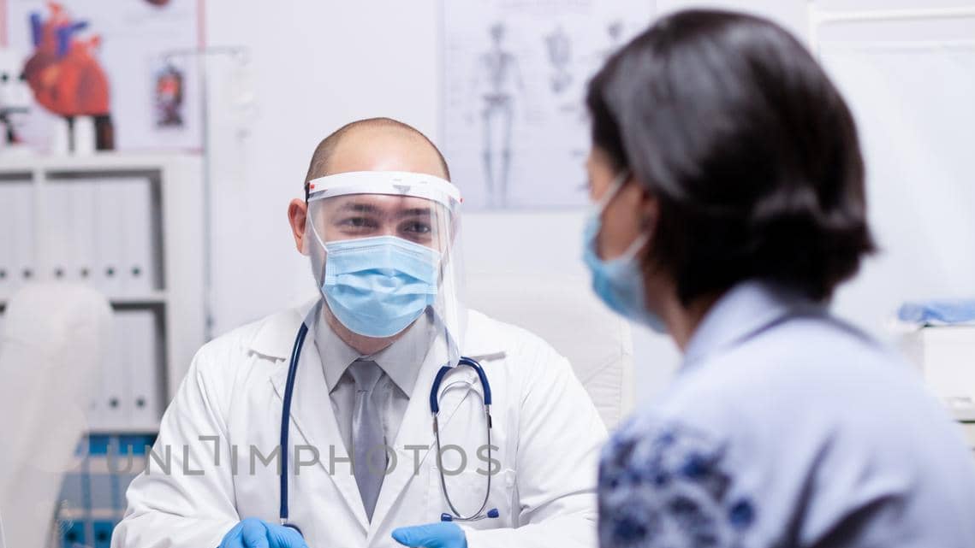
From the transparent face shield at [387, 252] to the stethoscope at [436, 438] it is 0.23 m.
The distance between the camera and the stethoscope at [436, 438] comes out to 2.38 m.
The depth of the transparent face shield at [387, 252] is 2.35 m.
